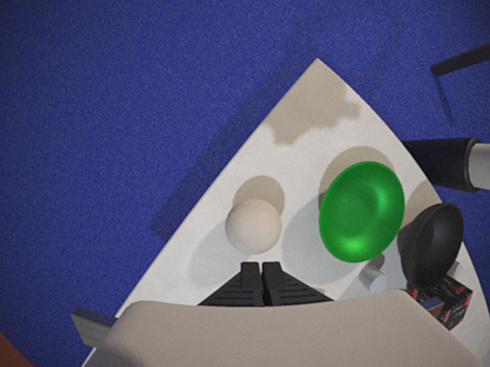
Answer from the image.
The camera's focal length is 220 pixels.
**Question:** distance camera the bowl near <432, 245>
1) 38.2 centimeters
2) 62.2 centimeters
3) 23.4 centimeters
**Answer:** 3)

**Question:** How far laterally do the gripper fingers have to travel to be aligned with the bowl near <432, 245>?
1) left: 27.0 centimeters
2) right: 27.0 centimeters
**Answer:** 2)

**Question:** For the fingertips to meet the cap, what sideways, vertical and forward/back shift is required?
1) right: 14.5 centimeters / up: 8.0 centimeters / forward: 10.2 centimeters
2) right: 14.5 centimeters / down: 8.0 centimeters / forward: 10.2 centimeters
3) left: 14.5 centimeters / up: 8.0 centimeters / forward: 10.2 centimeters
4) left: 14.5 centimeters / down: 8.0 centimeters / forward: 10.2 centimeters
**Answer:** 2)

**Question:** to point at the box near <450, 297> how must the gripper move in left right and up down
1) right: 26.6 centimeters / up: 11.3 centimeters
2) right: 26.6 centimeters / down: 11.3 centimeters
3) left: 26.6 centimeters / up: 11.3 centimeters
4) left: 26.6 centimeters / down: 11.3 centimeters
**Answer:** 2)

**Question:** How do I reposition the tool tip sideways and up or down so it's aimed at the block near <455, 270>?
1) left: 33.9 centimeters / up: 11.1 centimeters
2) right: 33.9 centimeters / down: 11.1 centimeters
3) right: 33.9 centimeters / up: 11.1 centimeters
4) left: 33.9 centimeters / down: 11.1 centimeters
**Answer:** 2)

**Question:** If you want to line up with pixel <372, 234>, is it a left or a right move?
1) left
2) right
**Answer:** 2)

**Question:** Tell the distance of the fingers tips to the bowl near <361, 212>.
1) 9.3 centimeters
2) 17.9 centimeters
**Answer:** 2)

